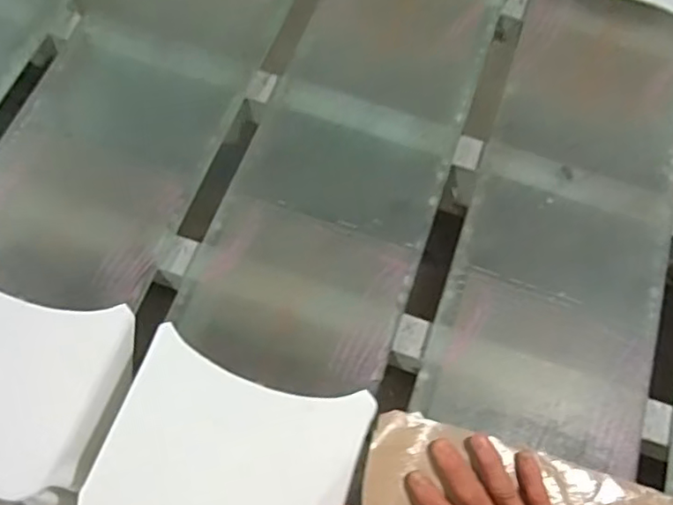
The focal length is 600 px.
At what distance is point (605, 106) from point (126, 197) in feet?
1.710

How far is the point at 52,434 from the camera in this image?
0.475m

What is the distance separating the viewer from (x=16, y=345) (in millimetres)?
510

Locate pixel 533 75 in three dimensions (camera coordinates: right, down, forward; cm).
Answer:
(21.9, -19.2, 71.1)

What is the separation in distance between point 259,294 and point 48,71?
13.78 inches

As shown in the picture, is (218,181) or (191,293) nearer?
(191,293)

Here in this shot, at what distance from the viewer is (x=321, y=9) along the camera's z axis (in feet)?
2.390

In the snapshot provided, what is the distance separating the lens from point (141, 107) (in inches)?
25.35

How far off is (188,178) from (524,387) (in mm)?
377

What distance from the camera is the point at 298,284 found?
1.810 feet

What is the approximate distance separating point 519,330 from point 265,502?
278 mm

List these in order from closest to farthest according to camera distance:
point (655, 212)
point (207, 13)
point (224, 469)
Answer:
point (224, 469)
point (655, 212)
point (207, 13)

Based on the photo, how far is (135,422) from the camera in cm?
48.5

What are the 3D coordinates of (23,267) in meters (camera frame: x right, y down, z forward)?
(-0.286, 0.016, 0.545)

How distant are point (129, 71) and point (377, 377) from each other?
1.389ft

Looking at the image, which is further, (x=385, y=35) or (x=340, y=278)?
(x=385, y=35)

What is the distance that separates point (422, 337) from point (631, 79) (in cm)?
40.6

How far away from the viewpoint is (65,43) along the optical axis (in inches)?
26.99

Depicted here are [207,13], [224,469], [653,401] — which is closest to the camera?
[224,469]

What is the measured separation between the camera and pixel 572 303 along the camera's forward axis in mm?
571

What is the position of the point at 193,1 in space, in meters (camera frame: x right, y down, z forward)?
(-0.164, -0.281, 0.733)

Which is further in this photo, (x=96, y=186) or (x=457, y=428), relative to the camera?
(x=96, y=186)

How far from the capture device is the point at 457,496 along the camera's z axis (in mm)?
465
